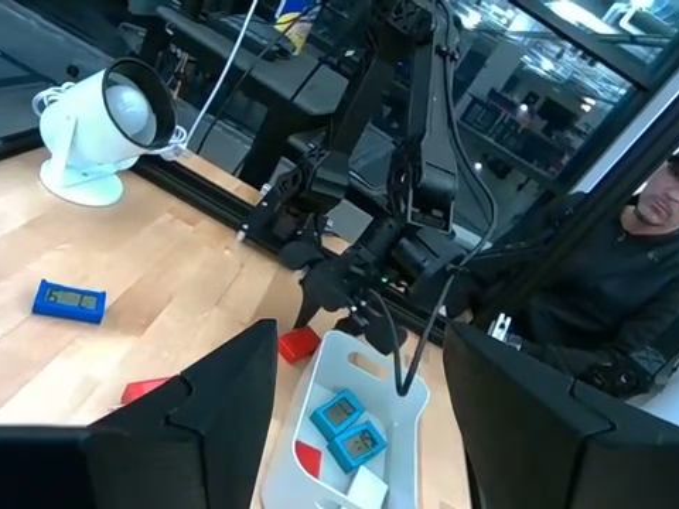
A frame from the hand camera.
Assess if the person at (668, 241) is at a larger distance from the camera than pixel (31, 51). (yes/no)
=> no
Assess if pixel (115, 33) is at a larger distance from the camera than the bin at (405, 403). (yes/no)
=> yes
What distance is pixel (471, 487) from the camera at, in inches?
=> 22.4
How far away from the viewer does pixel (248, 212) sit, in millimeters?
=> 771
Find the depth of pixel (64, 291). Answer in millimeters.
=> 449
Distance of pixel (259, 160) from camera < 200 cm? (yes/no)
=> yes
